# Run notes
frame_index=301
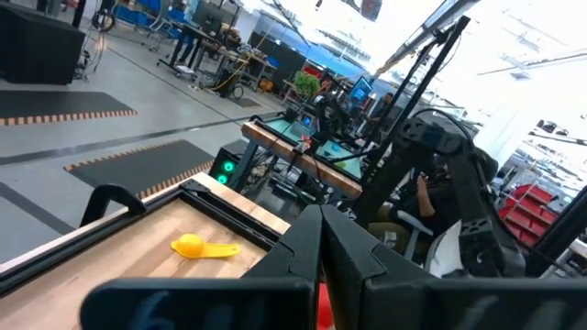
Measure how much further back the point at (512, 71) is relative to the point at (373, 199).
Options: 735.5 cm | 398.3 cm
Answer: 398.3 cm
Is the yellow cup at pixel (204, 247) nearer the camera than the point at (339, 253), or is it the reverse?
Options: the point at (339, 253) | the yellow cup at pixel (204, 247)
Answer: the point at (339, 253)
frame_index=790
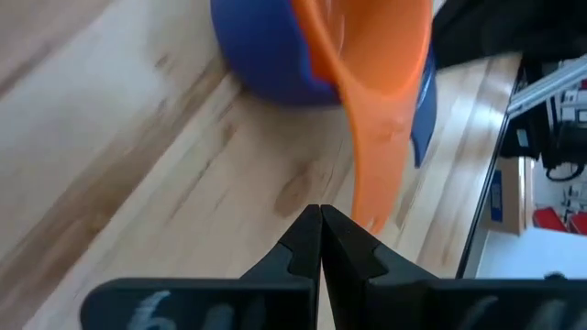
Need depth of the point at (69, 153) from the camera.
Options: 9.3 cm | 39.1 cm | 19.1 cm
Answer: 9.3 cm
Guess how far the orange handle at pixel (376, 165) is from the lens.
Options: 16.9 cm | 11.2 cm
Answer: 11.2 cm
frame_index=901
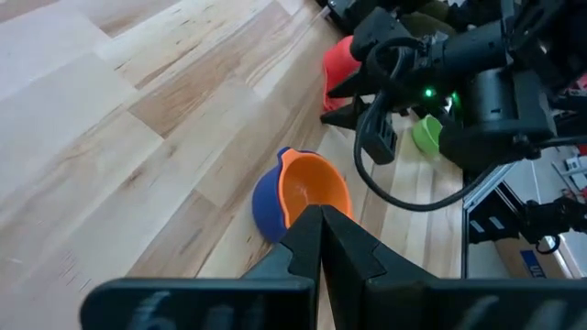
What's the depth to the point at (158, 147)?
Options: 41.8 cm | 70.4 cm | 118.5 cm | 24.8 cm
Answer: 24.8 cm
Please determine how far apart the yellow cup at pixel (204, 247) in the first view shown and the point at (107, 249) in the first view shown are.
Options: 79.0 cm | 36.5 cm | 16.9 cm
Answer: 16.9 cm
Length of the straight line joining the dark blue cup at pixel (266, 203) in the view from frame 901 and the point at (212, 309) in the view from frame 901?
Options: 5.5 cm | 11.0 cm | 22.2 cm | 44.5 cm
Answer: 22.2 cm
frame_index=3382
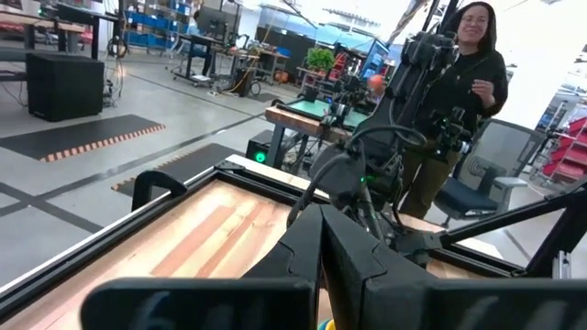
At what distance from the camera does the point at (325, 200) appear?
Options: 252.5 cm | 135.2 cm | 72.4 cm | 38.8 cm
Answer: 72.4 cm
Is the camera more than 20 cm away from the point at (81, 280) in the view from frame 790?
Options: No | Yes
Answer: No
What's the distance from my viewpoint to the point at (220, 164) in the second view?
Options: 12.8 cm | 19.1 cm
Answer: 12.8 cm
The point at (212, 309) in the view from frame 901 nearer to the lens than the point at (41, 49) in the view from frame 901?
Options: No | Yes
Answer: Yes
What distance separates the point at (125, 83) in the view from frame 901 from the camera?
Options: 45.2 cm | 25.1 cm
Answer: 25.1 cm
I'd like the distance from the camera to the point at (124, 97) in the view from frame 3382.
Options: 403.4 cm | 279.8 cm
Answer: 403.4 cm
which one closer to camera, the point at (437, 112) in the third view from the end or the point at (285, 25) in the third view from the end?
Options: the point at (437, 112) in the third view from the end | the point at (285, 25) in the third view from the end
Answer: the point at (285, 25) in the third view from the end
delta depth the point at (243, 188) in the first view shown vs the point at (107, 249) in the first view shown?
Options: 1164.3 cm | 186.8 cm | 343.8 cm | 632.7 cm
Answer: 186.8 cm
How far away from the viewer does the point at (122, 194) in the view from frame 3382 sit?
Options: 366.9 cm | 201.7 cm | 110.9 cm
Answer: 201.7 cm
